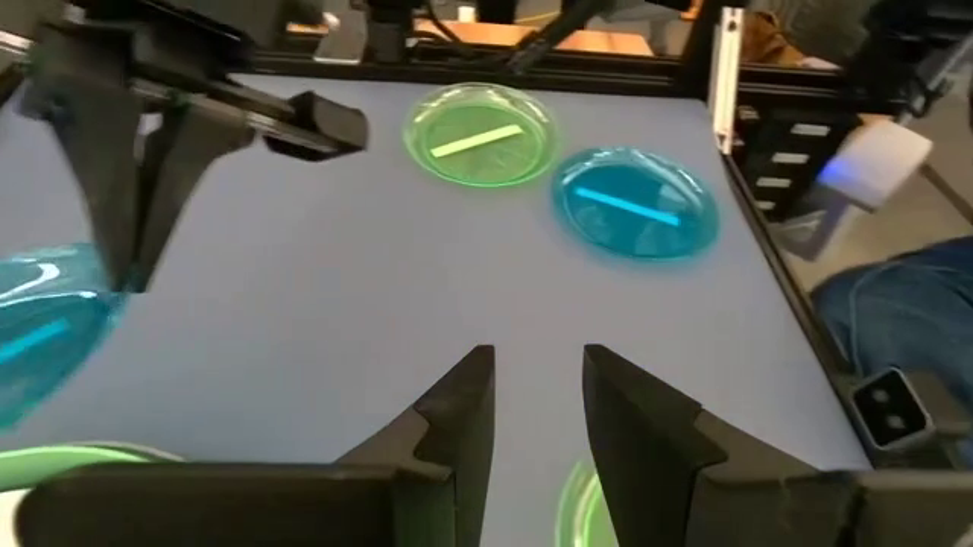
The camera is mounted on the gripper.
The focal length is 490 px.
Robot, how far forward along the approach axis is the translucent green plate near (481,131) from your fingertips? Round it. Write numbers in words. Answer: seventeen inches
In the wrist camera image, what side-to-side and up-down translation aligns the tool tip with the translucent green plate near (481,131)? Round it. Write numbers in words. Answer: left by one inch, up by one inch
